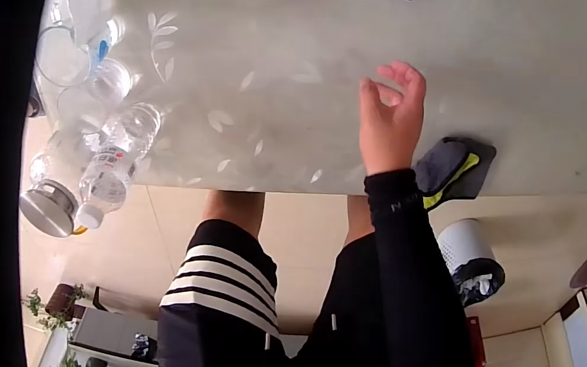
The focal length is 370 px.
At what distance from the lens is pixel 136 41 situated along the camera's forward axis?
0.45 metres

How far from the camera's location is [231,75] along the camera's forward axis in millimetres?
492

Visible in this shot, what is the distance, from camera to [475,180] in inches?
23.36

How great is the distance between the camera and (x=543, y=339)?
191.3 centimetres

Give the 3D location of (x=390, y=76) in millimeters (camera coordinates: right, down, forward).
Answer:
(125, -130, 433)

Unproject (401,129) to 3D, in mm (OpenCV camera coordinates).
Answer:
(118, -55, 382)

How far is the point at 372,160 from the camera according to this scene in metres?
0.39

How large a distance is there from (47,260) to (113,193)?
1.79m

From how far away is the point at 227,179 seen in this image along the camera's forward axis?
617 mm

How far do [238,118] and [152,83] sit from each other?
13.9 cm

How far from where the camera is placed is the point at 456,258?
1.17 meters

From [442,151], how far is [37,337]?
2.17 metres

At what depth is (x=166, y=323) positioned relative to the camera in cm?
52.5

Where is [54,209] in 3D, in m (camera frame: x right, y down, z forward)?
(-0.310, 0.043, 0.403)

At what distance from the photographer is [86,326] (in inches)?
60.57
